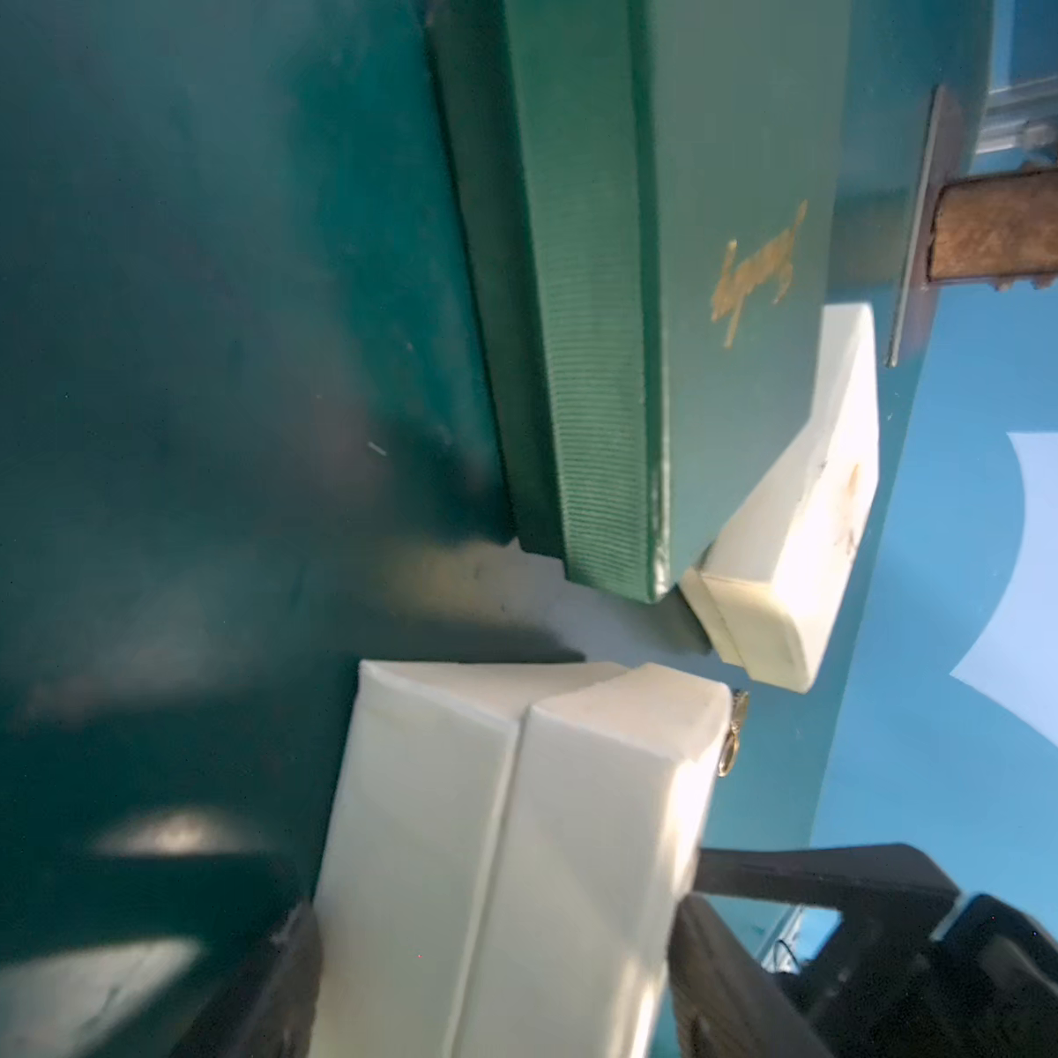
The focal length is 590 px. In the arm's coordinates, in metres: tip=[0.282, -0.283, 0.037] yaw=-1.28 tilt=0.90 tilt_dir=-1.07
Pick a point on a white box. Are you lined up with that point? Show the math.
White box: pixel (477, 868)
Where the gripper would land if it went straight down: (498, 898)
Gap right in the picture ≈ -0.009 m
Gap up in the picture ≈ 0.015 m
Picture right, in the arm's axes = (cos(yaw), sin(yaw)) = (cos(-1.28), sin(-1.28)) = (0.287, -0.958)
Picture up, in the arm's axes = (-sin(yaw), cos(yaw)) = (0.958, 0.287)
Move = gap right * picture right + gap up * picture up = -0.009 * (0.287, -0.958) + 0.015 * (0.958, 0.287) = (0.012, 0.013) m
Goal = tip + move = (0.282, -0.283) + (0.012, 0.013) = (0.294, -0.270) m
Distance to move = sqrt(0.012^2 + 0.013^2) = 0.018 m
Lined up (within 0.02 m)? 0.018 < 0.02, so yes
